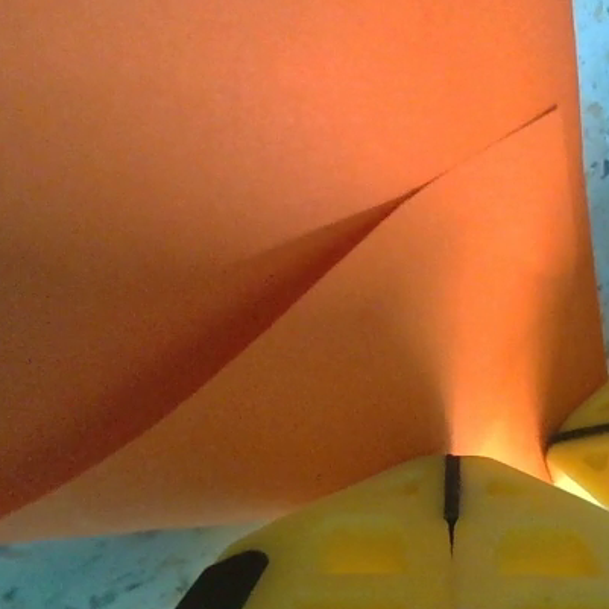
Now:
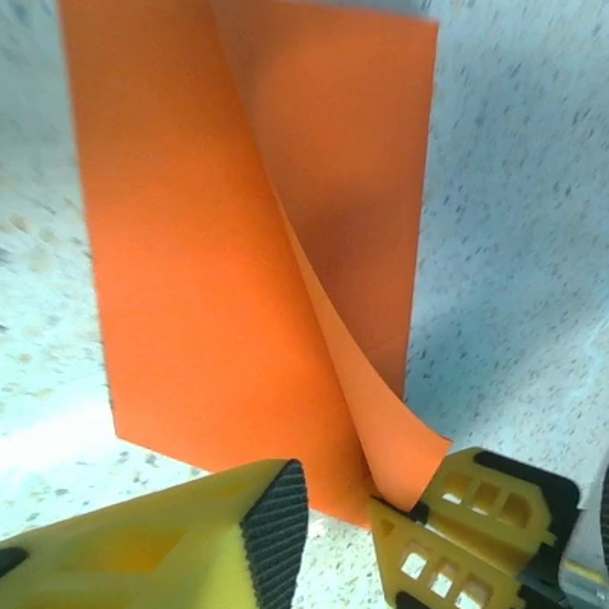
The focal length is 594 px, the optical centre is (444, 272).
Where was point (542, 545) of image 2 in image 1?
moved
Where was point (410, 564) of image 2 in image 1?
moved
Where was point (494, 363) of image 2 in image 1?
out of view
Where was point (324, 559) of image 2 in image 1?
hidden
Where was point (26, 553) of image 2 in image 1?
on the gripper
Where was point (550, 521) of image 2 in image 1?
moved
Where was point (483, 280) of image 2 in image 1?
out of view
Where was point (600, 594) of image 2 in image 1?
moved
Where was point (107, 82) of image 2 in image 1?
out of view
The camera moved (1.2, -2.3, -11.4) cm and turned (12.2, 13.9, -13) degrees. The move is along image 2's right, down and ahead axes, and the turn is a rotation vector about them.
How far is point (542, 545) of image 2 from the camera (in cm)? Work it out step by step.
Match in image 1: it moved, so can't triangulate
Depth: about 17.9 cm
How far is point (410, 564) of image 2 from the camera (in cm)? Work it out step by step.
Match in image 1: it moved, so can't triangulate
Depth: about 19.1 cm
